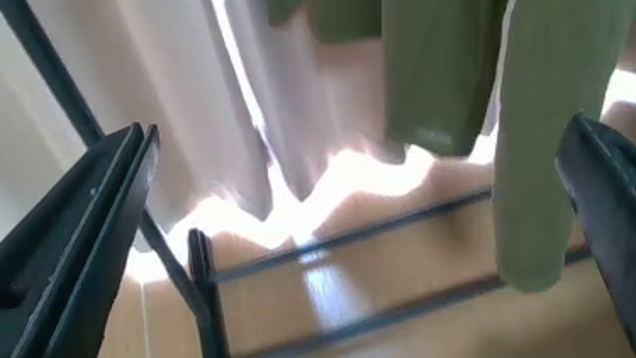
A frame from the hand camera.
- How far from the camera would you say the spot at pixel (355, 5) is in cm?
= 58.9
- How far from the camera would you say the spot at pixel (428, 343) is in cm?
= 81.2
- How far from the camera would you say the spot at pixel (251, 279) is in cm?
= 91.8
